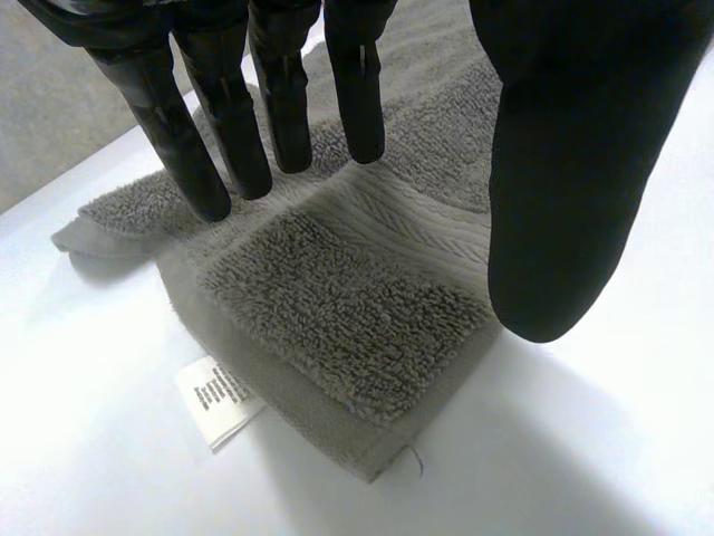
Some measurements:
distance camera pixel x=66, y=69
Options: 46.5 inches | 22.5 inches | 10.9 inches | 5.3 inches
22.5 inches
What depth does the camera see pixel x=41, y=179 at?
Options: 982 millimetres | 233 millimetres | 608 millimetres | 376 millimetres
608 millimetres
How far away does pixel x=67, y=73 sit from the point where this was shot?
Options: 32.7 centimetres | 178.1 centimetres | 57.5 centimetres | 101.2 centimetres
57.5 centimetres
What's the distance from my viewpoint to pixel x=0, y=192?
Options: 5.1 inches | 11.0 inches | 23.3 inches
23.3 inches
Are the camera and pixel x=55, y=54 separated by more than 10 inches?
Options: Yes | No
Yes
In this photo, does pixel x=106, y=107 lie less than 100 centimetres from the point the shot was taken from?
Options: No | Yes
Yes
